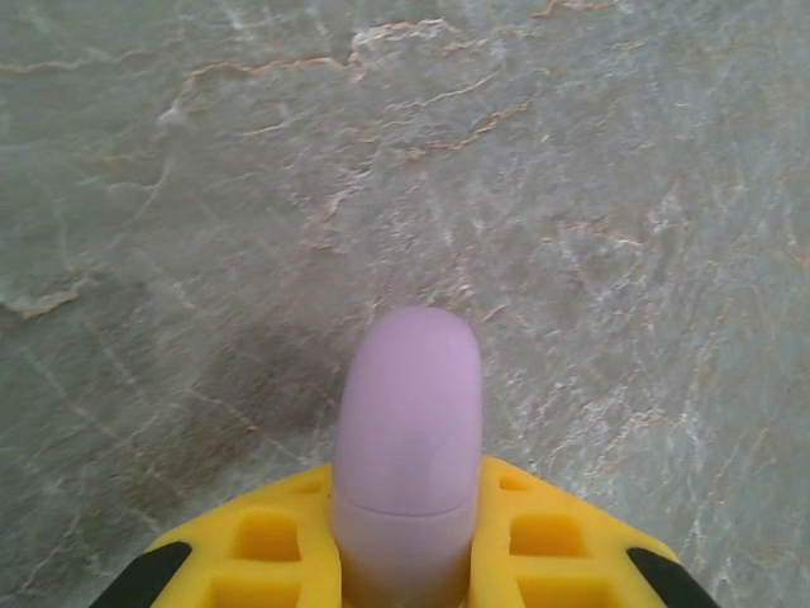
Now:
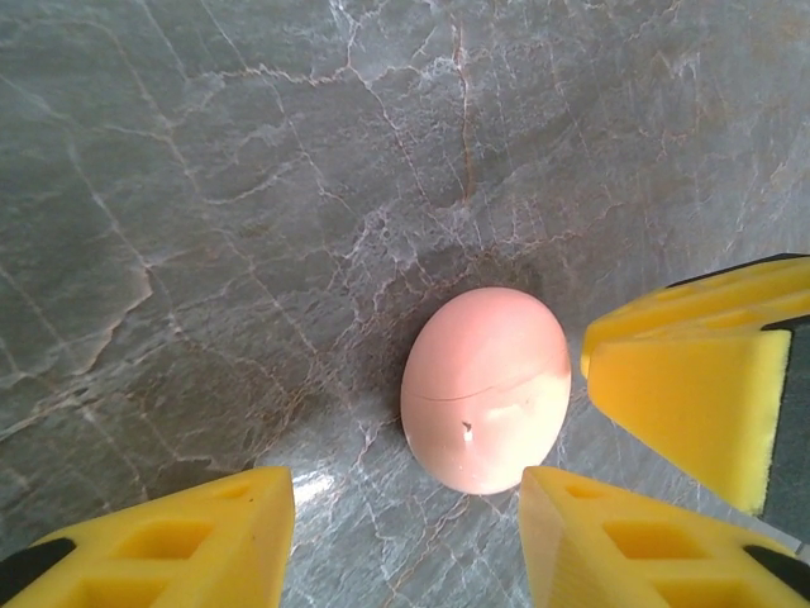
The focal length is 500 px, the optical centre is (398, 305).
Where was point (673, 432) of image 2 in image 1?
out of view
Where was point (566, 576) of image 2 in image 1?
out of view
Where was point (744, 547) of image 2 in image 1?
on the gripper
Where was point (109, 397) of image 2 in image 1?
out of view
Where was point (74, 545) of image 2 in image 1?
on the gripper
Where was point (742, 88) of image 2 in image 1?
[777, 525]
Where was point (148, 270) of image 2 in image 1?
out of view
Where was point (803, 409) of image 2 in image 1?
out of view
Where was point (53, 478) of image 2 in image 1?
out of view
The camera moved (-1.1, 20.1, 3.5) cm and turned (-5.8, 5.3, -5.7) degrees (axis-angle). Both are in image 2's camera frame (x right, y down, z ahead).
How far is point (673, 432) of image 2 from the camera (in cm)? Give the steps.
Match in image 1: out of view, so can't triangulate
Estimated depth: about 10.2 cm
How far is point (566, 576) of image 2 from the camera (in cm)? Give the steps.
Match in image 1: out of view, so can't triangulate
Estimated depth: about 6.9 cm
